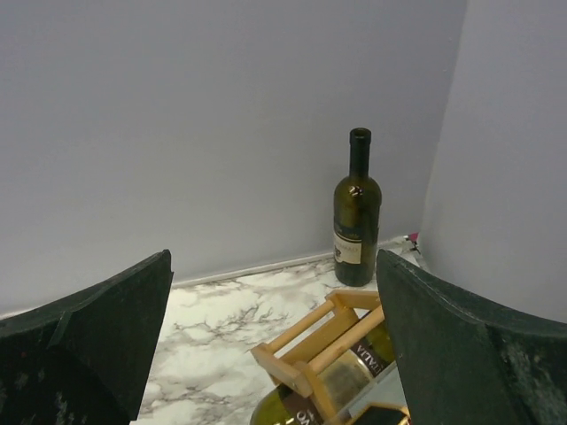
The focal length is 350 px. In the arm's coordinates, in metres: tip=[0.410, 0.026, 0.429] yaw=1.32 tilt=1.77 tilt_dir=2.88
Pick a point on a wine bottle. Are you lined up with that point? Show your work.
Wine bottle: pixel (357, 203)
Going straight down, the gripper lands: below the image
Gap right in the image ≈ 0.092 m
Gap up in the image ≈ 0.311 m
Image right, in the arm's axes = (cos(yaw), sin(yaw)) = (cos(1.32), sin(1.32)) = (0.248, 0.969)
Image up, in the arm's axes = (-sin(yaw), cos(yaw)) = (-0.969, 0.248)
Move = gap right × image right + gap up × image up = 0.092 × (0.248, 0.969) + 0.311 × (-0.969, 0.248) = (-0.279, 0.166) m
New position = tip + move = (0.410, 0.026) + (-0.279, 0.166) = (0.131, 0.192) m
Length of the move = √((-0.279)² + 0.166²) = 0.325 m
Lined up (within 0.02 m)? 0.325 ≥ 0.02, so no
